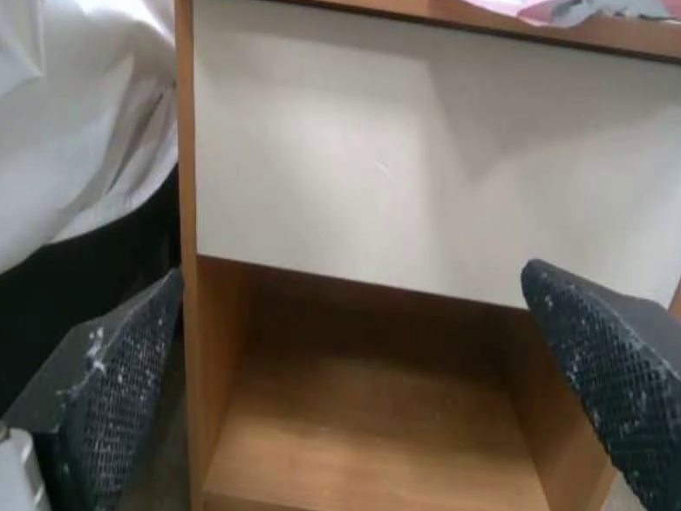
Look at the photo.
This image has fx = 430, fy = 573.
Input: Tell me if the point at x=134, y=128 is nearer to the camera than 20 centimeters.
A: Yes
B: No
Output: B
Input: Could you estimate how far the point at x=447, y=115 is from the camera?
A: 29.3 centimeters
B: 61.3 centimeters
Output: A
Input: Farther one, the point at x=177, y=41 or the point at x=642, y=428?
A: the point at x=177, y=41
B: the point at x=642, y=428
Output: A
Input: Taking depth into account, what's the distance between the point at x=663, y=454 and the point at x=32, y=7?
A: 12.6 centimeters
B: 34.7 centimeters
C: 20.9 centimeters
D: 57.6 centimeters
Output: C
Input: Let me know the depth of the point at x=663, y=454.
A: 22.9 centimeters
B: 5.1 centimeters
C: 8.4 centimeters
D: 13.9 centimeters
Output: C
